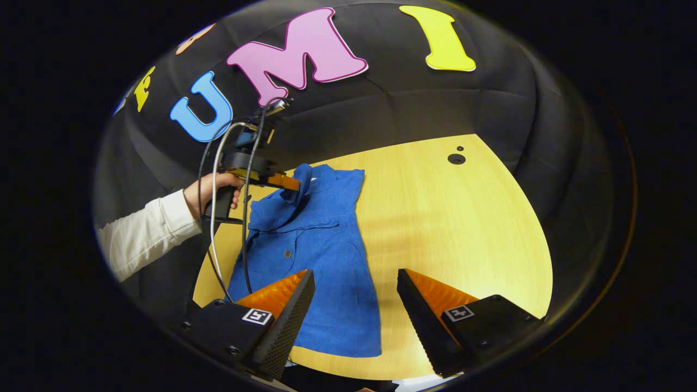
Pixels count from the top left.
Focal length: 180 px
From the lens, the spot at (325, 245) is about 384 mm away.
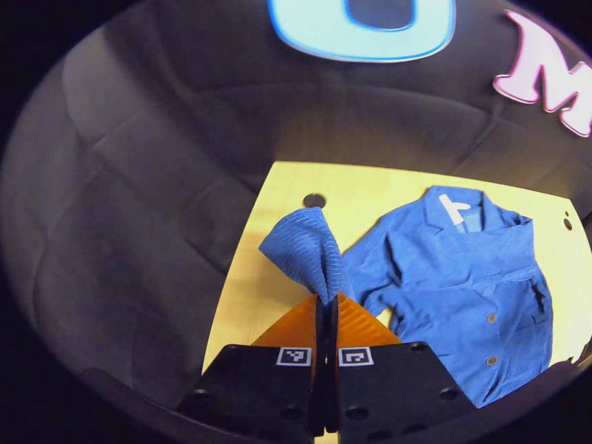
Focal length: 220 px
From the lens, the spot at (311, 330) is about 98 mm away.
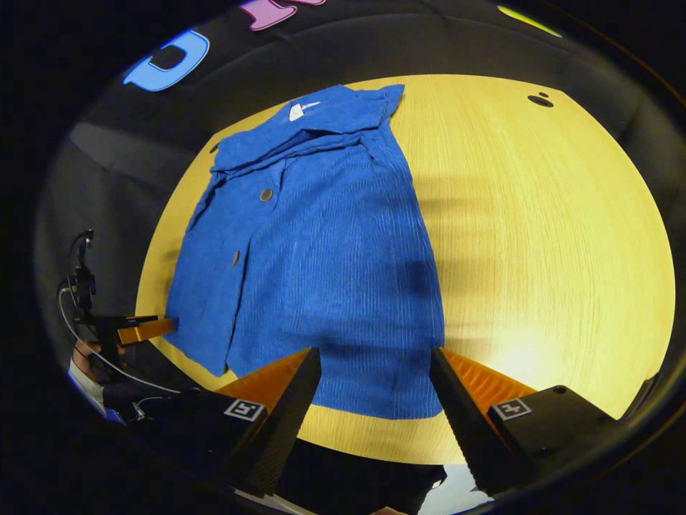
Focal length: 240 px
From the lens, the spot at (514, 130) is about 206 mm away.
